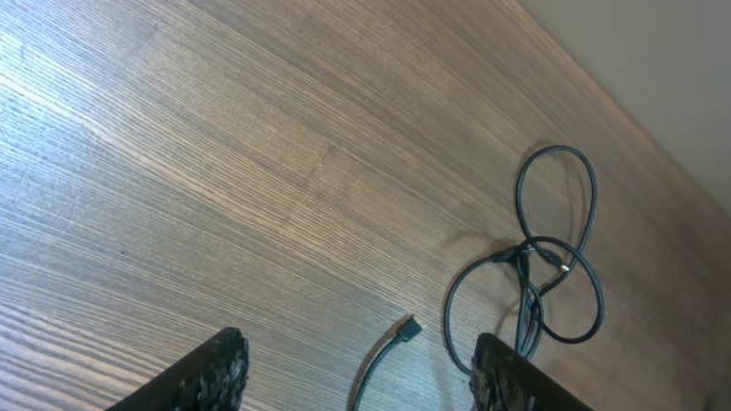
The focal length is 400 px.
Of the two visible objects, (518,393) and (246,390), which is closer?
(518,393)

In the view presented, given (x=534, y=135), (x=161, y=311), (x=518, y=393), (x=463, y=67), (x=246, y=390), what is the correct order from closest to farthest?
1. (x=518, y=393)
2. (x=161, y=311)
3. (x=246, y=390)
4. (x=463, y=67)
5. (x=534, y=135)

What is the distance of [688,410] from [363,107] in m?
0.66

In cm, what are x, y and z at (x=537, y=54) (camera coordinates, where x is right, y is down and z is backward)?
(20.9, -18.3, -48.5)

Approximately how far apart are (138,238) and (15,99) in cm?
12.2

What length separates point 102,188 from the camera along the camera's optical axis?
28.8 cm

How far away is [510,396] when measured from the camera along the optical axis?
0.07m

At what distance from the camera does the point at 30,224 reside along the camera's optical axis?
0.27 metres

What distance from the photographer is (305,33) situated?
1.184 feet

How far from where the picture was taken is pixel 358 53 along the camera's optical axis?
1.255ft

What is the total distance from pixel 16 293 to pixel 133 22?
0.690 ft

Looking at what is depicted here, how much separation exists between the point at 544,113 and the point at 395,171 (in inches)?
8.82

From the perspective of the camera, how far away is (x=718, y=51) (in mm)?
428

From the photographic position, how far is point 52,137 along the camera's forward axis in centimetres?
27.6

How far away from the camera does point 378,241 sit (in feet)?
1.25

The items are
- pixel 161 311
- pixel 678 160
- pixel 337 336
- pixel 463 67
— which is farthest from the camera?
pixel 678 160

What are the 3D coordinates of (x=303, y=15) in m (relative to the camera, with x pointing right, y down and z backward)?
(-0.056, -0.172, -0.361)

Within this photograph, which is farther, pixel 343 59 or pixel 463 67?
pixel 463 67

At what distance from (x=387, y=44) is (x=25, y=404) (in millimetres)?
407

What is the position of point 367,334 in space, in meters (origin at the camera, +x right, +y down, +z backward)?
(0.002, 0.120, -0.371)

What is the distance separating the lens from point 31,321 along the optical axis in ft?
0.87

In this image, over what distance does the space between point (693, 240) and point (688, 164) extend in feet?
0.39

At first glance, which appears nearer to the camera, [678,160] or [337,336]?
[337,336]
